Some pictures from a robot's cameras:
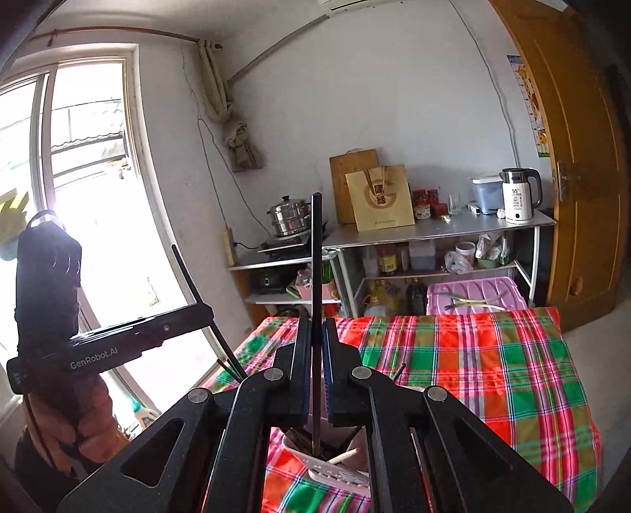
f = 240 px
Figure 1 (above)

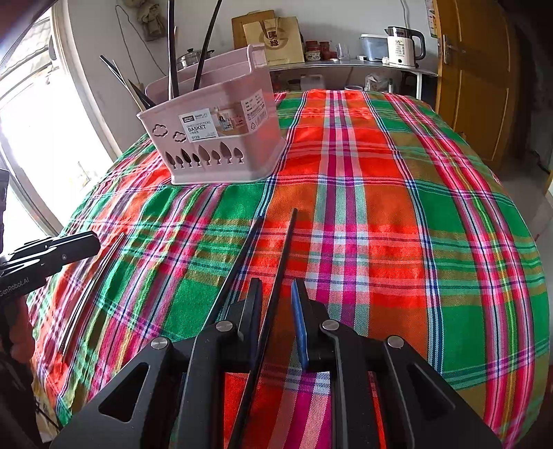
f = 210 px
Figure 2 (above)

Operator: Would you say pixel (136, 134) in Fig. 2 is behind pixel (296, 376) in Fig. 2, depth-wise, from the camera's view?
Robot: Yes.
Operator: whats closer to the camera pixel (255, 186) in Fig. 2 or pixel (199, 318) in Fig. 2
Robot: Pixel (199, 318) in Fig. 2.
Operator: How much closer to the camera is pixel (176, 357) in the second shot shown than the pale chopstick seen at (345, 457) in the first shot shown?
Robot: 0.10 m.
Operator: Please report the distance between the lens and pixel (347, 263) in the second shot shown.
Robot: About 0.14 m.
